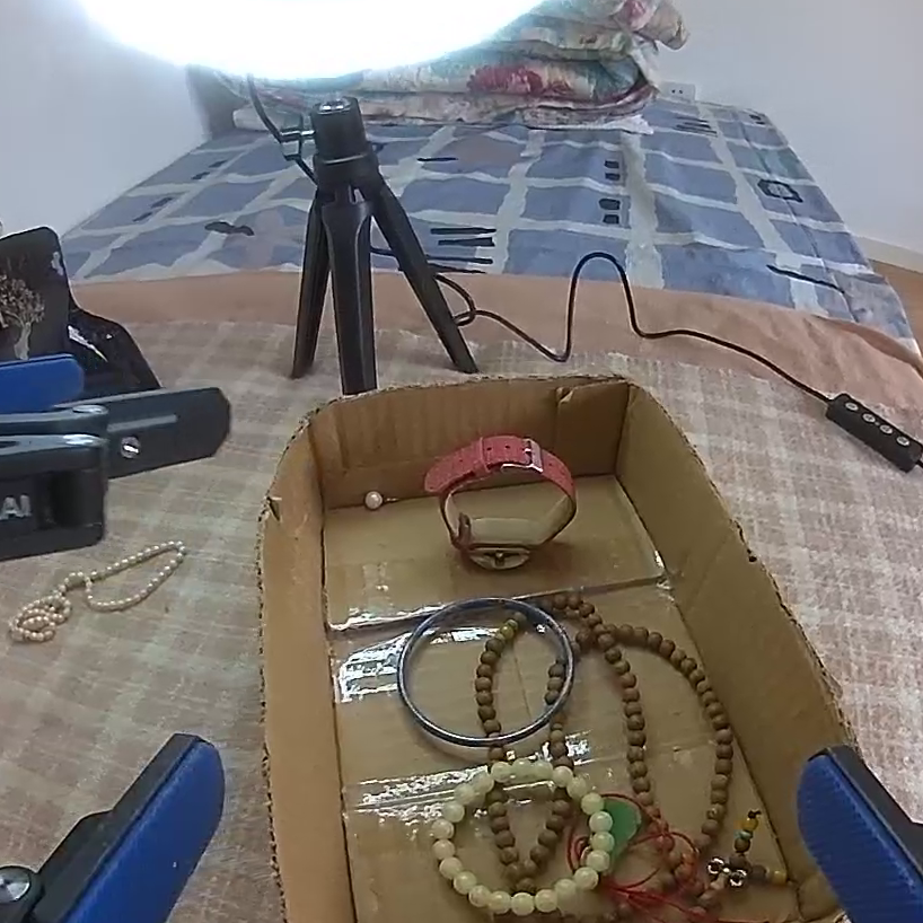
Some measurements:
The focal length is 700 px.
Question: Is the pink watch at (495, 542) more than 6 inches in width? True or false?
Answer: False

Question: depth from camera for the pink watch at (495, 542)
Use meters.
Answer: 0.314 meters

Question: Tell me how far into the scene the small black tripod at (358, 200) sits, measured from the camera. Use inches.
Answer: 12.3 inches

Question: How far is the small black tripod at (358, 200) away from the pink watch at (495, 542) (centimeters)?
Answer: 18.4 centimeters

